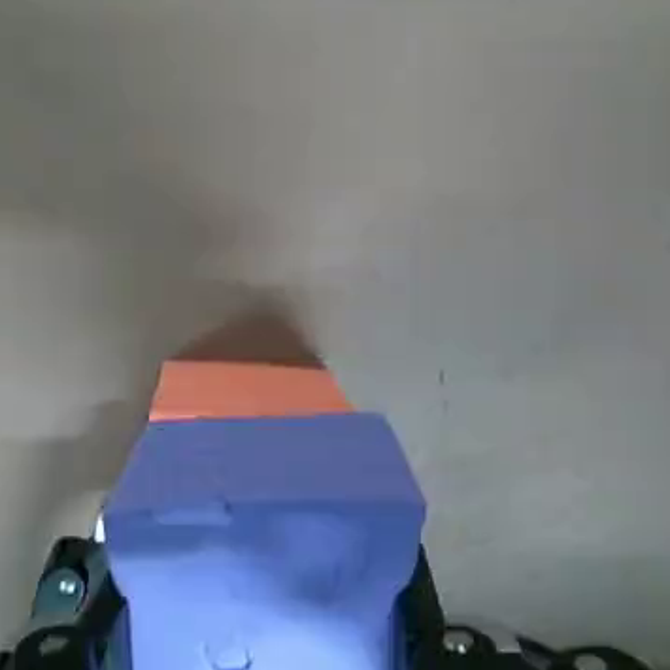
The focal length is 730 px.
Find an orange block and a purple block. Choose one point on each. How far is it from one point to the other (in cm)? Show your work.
Orange block: pixel (244, 391), depth ~ 22.7 cm
Purple block: pixel (261, 574), depth ~ 13.0 cm
Difference in the image plane ~ 2.5 cm
Depth difference = 22.7 - 13.0 = 9.7 cm
Total distance = sqrt(difference in the image plane**2 + depth difference**2) = sqrt(2.5**2 + 9.7**2) = 10.0 cm
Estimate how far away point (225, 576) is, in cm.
12.9
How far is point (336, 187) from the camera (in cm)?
25.7
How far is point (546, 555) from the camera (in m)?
0.29
